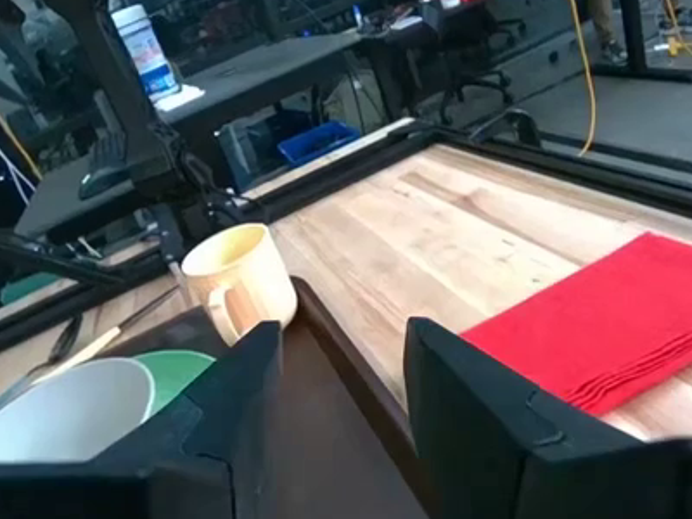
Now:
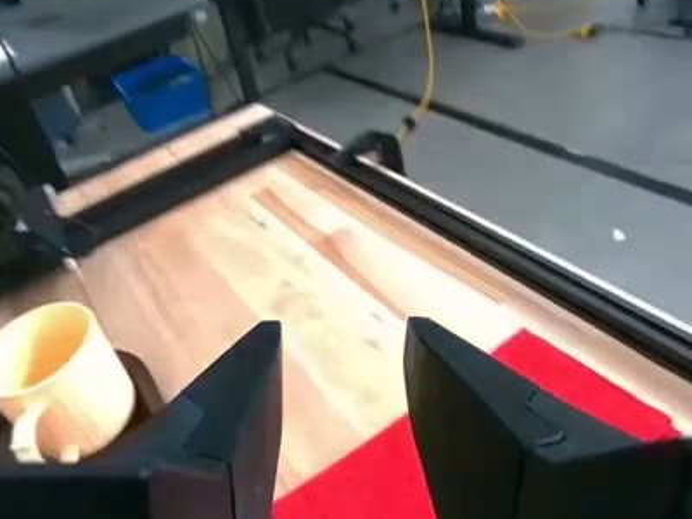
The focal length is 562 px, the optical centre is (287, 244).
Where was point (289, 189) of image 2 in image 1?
[432, 169]
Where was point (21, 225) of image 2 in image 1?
[210, 204]
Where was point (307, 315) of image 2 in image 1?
[444, 248]
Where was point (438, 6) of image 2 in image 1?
[599, 51]
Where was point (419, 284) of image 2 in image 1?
[548, 217]
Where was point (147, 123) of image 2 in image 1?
hidden
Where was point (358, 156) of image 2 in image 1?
[495, 135]
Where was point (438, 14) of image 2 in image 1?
[600, 59]
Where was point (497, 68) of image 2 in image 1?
[672, 104]
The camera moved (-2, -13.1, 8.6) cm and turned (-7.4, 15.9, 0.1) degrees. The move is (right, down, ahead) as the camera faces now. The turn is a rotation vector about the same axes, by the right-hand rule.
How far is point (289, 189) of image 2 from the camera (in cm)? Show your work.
Same point in image 1: (432, 169)
Lens distortion: small
Without the rotation = (432, 169) rotated by (7.4, -15.9, -0.1) degrees = (274, 97)
Parallax in y = 97 - 189 = -92 px
Pixels from centre = 97 - 244 = -147 px
Depth = (focal length * move down - pixels from centre * move ahead) / parallax = (562 * (-13.1) - (-147) * 8.6) / (-92) = (-7362.2 - (-1264.2)) / (-92) = -6098 / (-92) = 66.3 cm
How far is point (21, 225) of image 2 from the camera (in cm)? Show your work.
Same point in image 1: (210, 204)
Lens distortion: small
Without the rotation = (210, 204) rotated by (7.4, -15.9, -0.1) degrees = (37, 123)
Parallax in y = 123 - 225 = -102 px
Pixels from centre = 123 - 244 = -121 px
Depth = (focal length * move down - pixels from centre * move ahead) / parallax = (562 * (-13.1) - (-121) * 8.6) / (-102) = (-7362.2 - (-1040.6)) / (-102) = -6321.6 / (-102) = 62.0 cm
